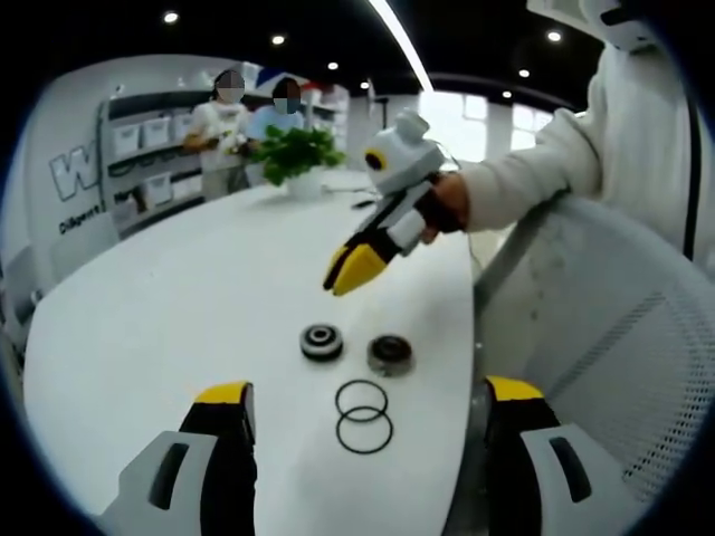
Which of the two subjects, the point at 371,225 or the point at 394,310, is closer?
the point at 371,225

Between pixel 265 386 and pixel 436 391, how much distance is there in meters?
0.155

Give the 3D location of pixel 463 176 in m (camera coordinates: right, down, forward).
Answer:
(0.111, -0.109, 0.236)

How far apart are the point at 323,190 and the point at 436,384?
3.250 ft

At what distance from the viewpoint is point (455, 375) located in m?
0.202

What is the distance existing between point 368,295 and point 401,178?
6.37 inches

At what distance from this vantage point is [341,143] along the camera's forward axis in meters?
4.245

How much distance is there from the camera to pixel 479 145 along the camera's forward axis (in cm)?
419.9

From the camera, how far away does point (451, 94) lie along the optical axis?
389.5 cm

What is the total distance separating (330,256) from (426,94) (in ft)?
18.443

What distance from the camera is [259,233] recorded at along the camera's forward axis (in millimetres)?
539

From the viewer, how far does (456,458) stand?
130 millimetres

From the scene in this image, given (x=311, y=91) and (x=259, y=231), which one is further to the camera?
(x=311, y=91)

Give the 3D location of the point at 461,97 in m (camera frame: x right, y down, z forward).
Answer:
(2.147, -3.891, 3.855)

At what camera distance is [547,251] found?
0.229 meters

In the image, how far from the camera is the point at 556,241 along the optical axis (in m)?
0.217

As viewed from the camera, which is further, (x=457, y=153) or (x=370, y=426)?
(x=457, y=153)

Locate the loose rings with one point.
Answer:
(363, 417)
